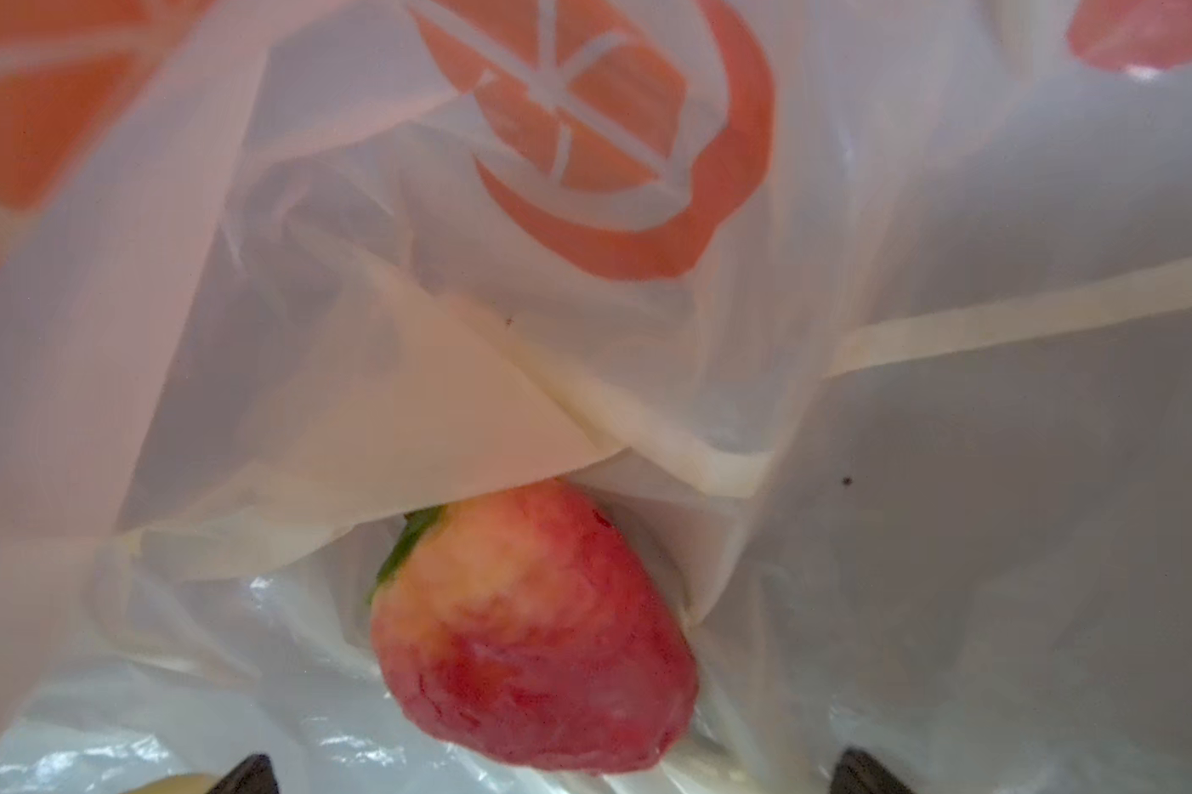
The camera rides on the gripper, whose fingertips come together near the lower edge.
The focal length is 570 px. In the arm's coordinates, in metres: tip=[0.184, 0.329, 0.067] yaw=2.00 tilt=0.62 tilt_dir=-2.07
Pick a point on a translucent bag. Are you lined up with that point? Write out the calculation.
Translucent bag: pixel (1065, 512)
Going straight down, the gripper lands at: (589, 723)
Offset right in the picture: about 0.089 m
Offset up in the picture: about 0.042 m
Picture right, in the arm's axes = (cos(yaw), sin(yaw)) = (cos(2.00), sin(2.00)) = (-0.416, 0.909)
Picture up, in the arm's axes = (-sin(yaw), cos(yaw)) = (-0.909, -0.416)
Move = offset right * picture right + offset up * picture up = 0.089 * (-0.416, 0.909) + 0.042 * (-0.909, -0.416) = (-0.075, 0.063) m
Target = tip + move = (0.184, 0.329) + (-0.075, 0.063) = (0.109, 0.392) m
Length of the move = sqrt((-0.075)^2 + 0.063^2) = 0.098 m
Lined up (within 0.02 m)? 0.098 >= 0.02, so no
